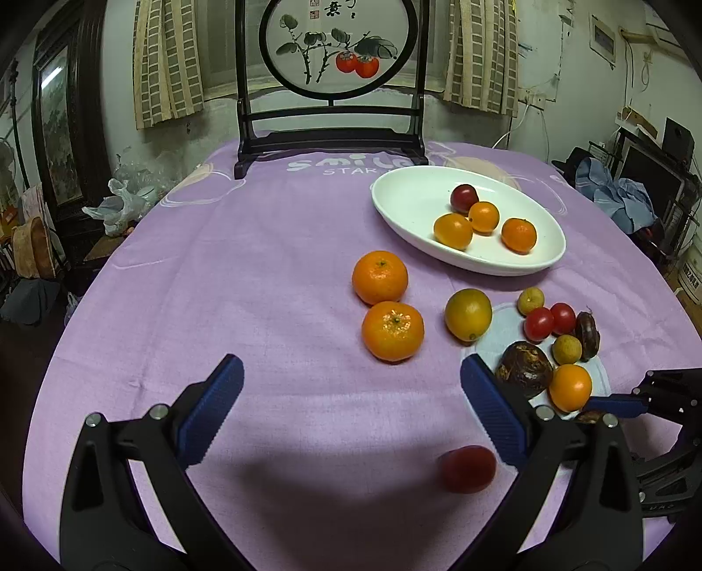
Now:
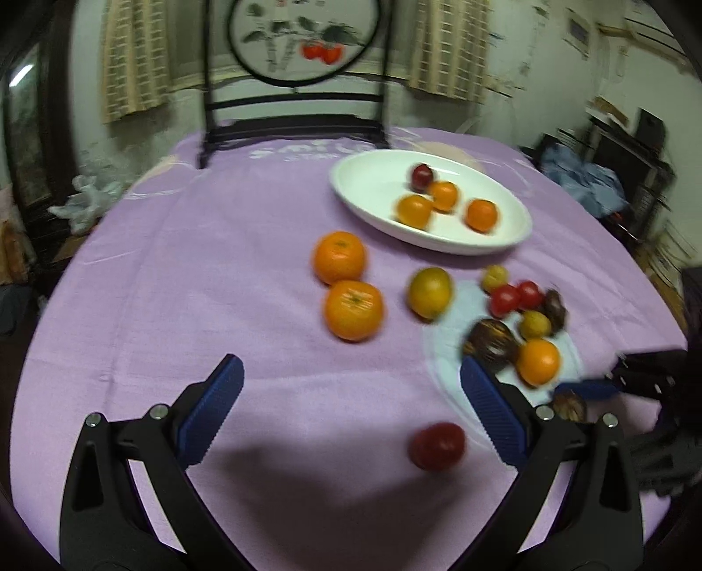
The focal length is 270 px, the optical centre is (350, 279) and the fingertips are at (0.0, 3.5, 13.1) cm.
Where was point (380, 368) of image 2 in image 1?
[416, 390]
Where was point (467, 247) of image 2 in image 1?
[505, 268]
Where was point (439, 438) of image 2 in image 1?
[468, 462]
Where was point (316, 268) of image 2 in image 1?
[356, 287]
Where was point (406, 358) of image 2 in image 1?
[443, 381]
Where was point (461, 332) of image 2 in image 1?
[497, 356]
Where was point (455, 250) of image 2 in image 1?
[493, 271]
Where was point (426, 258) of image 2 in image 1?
[465, 279]
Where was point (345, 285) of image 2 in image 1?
[386, 306]
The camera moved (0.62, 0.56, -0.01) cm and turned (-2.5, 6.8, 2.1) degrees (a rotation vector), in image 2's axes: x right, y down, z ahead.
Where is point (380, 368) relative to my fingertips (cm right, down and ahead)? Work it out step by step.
In image 1: (416, 390)
Lens distortion: small
Without the rotation = (416, 390) rotated by (2.5, -6.8, -2.1) degrees = (386, 372)
Disparity in x = 386 - 380 = 6 px, too small to triangulate
Depth ~ 17.2 cm
Right of the camera ~ 2.0 cm
Down from the camera ~ 6.0 cm
Offset = (right, down, depth) - fingertips = (2.0, 6.0, 17.2) - (0.0, 3.5, 13.1) = (2.0, 2.5, 4.1) cm
Is that point where the fingertips would close? no
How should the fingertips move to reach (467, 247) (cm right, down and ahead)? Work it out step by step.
In image 1: (505, 268)
Lens distortion: too large to triangulate
Depth ~ 22.5 cm
Right of the camera ~ 10.5 cm
Down from the camera ~ -2.8 cm
Offset = (right, down, depth) - fingertips = (10.5, -2.8, 22.5) - (0.0, 3.5, 13.1) = (10.5, -6.3, 9.4) cm
Is that point where the fingertips would close? no
